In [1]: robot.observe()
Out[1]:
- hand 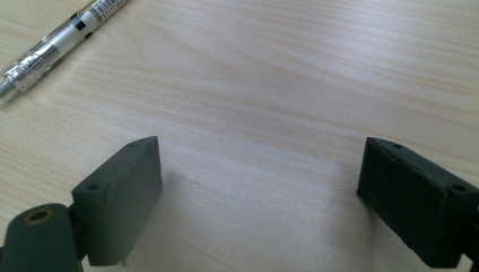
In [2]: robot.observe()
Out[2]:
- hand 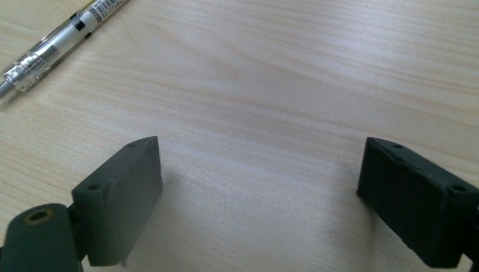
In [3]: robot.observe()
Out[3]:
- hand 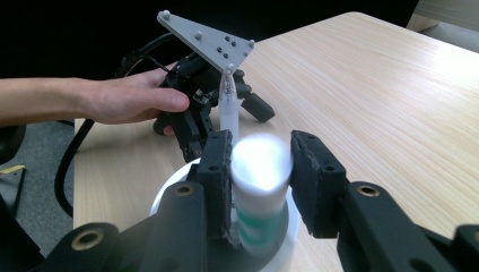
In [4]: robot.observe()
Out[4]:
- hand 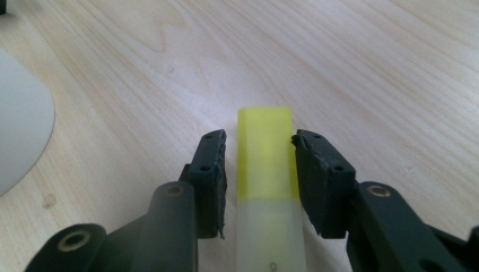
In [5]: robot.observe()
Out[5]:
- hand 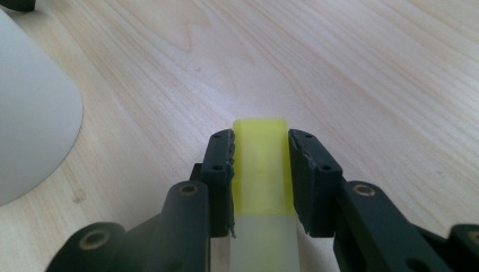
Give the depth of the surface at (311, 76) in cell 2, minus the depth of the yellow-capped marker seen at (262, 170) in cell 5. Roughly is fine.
4 centimeters
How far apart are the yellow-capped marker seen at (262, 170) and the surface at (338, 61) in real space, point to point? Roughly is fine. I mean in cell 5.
~9 centimeters
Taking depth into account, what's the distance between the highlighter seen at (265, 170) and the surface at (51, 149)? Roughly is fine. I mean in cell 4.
~11 centimeters
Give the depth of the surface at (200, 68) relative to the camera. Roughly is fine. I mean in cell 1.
~13 centimeters
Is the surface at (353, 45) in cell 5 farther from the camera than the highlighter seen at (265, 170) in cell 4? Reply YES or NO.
YES
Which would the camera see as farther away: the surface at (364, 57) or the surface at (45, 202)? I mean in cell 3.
The surface at (45, 202)
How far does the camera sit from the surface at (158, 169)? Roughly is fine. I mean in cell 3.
~29 centimeters
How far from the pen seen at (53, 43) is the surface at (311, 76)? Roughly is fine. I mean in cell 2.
~14 centimeters
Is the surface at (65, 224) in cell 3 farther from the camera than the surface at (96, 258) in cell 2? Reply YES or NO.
YES
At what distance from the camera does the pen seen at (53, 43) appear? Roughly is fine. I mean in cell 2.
~13 centimeters
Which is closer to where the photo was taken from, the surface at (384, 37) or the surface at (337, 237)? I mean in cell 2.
The surface at (337, 237)
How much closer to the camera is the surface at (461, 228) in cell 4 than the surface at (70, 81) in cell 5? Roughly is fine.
3 centimeters
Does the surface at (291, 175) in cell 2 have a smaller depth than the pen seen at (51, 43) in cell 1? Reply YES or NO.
YES
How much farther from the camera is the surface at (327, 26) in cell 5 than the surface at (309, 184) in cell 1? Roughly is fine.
5 centimeters
